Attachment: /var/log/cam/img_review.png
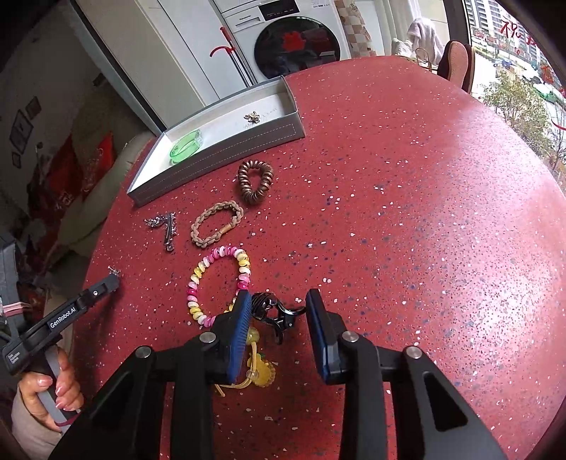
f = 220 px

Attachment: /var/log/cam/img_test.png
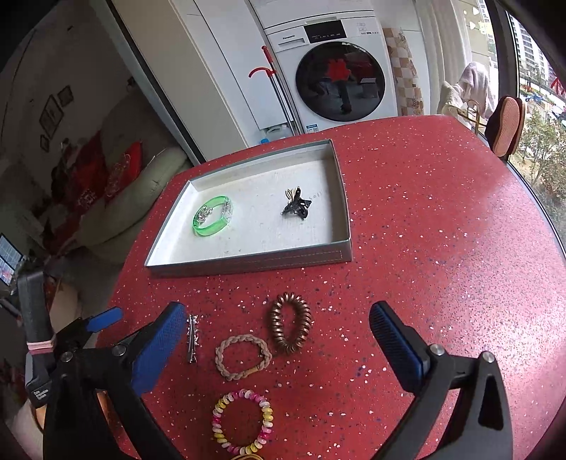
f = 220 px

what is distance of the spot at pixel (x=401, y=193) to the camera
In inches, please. In this image, the depth of the spot at pixel (x=401, y=193) is roughly 9.9 inches.
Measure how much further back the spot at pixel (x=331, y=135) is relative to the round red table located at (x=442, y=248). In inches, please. Seen from the camera, the spot at pixel (x=331, y=135) lies further off than the round red table located at (x=442, y=248) by about 8.5 inches.
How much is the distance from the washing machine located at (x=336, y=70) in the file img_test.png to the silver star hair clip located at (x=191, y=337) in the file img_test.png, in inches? A straight line from the washing machine located at (x=336, y=70) in the file img_test.png to the silver star hair clip located at (x=191, y=337) in the file img_test.png would be 49.8 inches long.
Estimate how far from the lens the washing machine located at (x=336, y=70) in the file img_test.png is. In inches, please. The washing machine located at (x=336, y=70) in the file img_test.png appears at a camera distance of 33.7 inches.
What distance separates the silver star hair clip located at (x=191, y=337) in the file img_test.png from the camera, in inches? The depth of the silver star hair clip located at (x=191, y=337) in the file img_test.png is 8.8 inches.
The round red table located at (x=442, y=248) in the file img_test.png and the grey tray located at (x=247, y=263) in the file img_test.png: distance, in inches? Taking depth into account, the round red table located at (x=442, y=248) in the file img_test.png and the grey tray located at (x=247, y=263) in the file img_test.png are 8.6 inches apart.
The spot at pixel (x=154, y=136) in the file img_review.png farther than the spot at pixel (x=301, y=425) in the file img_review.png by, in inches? The distance from the camera to the spot at pixel (x=154, y=136) in the file img_review.png exceeds that to the spot at pixel (x=301, y=425) in the file img_review.png by 36.5 inches.
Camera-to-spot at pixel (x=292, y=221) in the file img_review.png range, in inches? The spot at pixel (x=292, y=221) in the file img_review.png is at a depth of 7.3 inches.
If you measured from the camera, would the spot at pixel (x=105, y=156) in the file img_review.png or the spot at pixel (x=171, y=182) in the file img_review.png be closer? Comparing the spot at pixel (x=105, y=156) in the file img_review.png with the spot at pixel (x=171, y=182) in the file img_review.png, the nearer to the camera is the spot at pixel (x=171, y=182) in the file img_review.png.
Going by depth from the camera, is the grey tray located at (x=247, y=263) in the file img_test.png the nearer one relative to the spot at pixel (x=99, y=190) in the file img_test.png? yes
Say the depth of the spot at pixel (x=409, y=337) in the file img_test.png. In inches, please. The spot at pixel (x=409, y=337) in the file img_test.png is at a depth of 2.8 inches.
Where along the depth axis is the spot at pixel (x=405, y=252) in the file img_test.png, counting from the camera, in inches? The spot at pixel (x=405, y=252) in the file img_test.png has a depth from the camera of 7.9 inches.
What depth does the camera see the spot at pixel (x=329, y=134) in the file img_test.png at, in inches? The image puts the spot at pixel (x=329, y=134) in the file img_test.png at a depth of 15.9 inches.
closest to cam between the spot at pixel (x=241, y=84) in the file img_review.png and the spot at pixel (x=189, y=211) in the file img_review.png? From the camera's viewpoint, the closer of the spot at pixel (x=241, y=84) in the file img_review.png and the spot at pixel (x=189, y=211) in the file img_review.png is the spot at pixel (x=189, y=211) in the file img_review.png.
